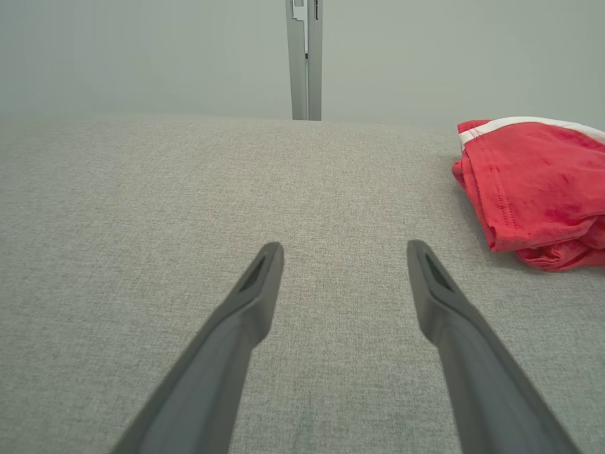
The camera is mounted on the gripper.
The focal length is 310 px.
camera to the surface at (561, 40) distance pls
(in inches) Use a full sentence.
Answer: From where the picture was taken, the surface at (561, 40) is about 23.2 inches away.
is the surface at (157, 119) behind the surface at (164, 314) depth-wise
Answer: Yes.
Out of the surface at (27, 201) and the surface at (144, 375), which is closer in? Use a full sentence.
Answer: Checking the surface at (27, 201) against the surface at (144, 375), the one with less depth is the surface at (144, 375).
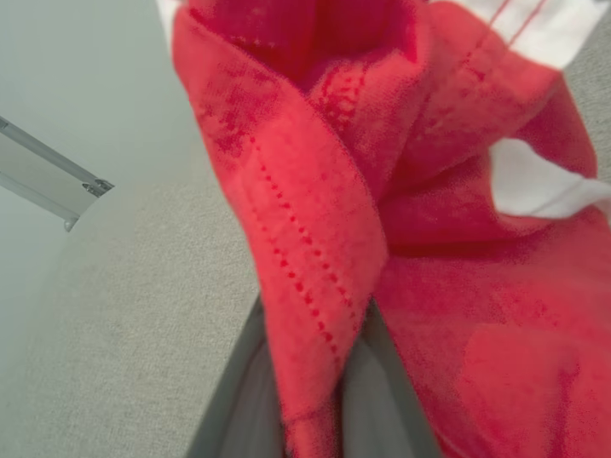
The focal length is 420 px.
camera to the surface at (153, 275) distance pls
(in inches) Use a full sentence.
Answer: From where the picture was taken, the surface at (153, 275) is about 14.5 inches away.
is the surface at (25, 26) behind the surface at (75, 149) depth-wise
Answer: No.
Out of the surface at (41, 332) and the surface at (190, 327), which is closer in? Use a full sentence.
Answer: Checking the surface at (41, 332) against the surface at (190, 327), the one with less depth is the surface at (190, 327).
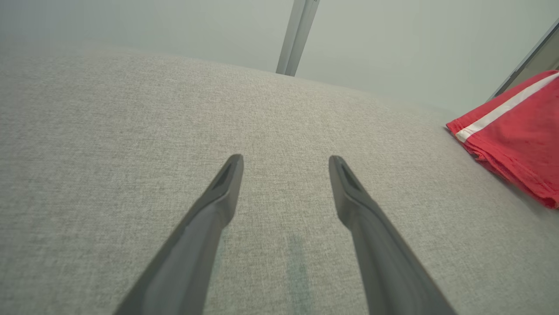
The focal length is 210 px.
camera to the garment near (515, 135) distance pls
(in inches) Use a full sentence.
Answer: From where the picture was taken, the garment near (515, 135) is about 11.9 inches away.
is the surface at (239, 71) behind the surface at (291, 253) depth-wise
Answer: Yes.
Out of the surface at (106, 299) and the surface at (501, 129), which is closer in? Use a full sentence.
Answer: Checking the surface at (106, 299) against the surface at (501, 129), the one with less depth is the surface at (106, 299).
